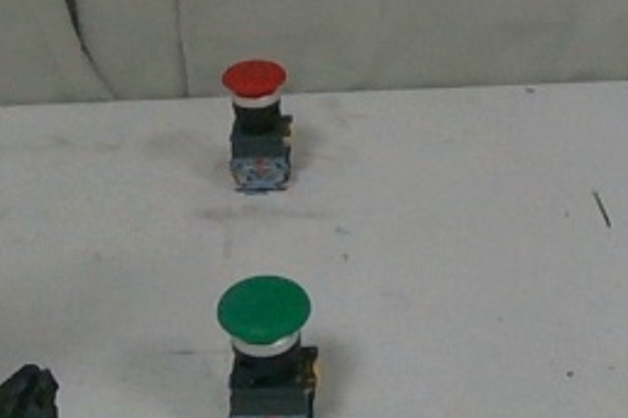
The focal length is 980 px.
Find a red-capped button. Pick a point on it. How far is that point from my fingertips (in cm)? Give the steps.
Where the fingertips would meet: pixel (412, 369), depth ≈ 10.0 cm
Red-capped button: pixel (250, 79), depth ≈ 57.2 cm
Ahead = object depth - fingertip depth = 57.2 - 10.0 = 47.2 cm
Right of the fingertips ≈ -5.8 cm
Down from the fingertips ≈ -6.4 cm
Total distance = √(ahead² + right² + down²) = √(47.2² + (-5.8)² + (-6.4)²) = 48.0 cm
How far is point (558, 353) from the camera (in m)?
0.477
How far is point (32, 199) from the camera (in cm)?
60.2
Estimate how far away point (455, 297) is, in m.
0.515
